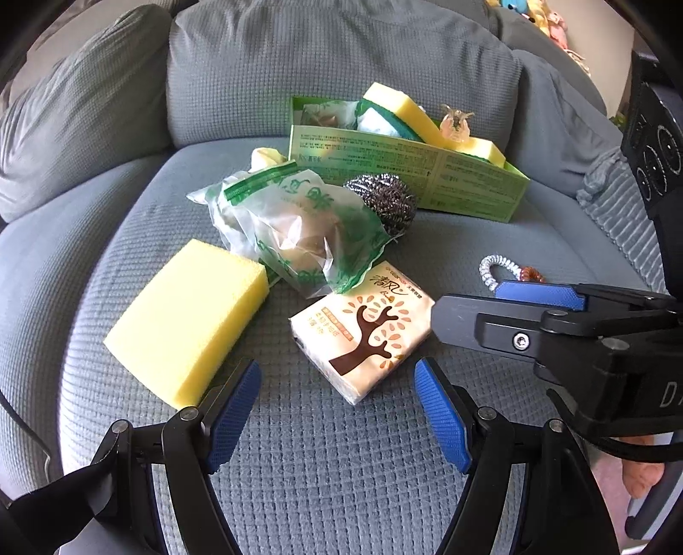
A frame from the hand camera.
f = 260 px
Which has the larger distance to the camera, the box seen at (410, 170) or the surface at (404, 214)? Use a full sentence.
Of the box seen at (410, 170) and the surface at (404, 214), the one with the larger depth is the box seen at (410, 170).
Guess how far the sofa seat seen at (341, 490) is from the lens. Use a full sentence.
The camera sees the sofa seat seen at (341, 490) at a depth of 9.6 centimetres.
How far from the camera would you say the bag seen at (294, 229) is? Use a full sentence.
Along the camera's viewing axis, the bag seen at (294, 229) is 13.1 centimetres out.
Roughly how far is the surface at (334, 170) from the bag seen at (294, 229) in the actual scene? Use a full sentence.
From the surface at (334, 170) to the bag seen at (294, 229) it is 9.8 centimetres.
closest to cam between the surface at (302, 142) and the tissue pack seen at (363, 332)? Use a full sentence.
Out of the surface at (302, 142) and the tissue pack seen at (363, 332), closest to the camera is the tissue pack seen at (363, 332).
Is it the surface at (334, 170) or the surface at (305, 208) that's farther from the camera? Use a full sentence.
Seen from the camera, of the surface at (334, 170) and the surface at (305, 208) the further one is the surface at (334, 170).
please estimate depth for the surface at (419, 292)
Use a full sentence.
The range from the camera to the surface at (419, 292) is 14.4 centimetres.
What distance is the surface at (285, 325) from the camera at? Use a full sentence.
The distance between the camera and the surface at (285, 325) comes out to 14.6 centimetres.
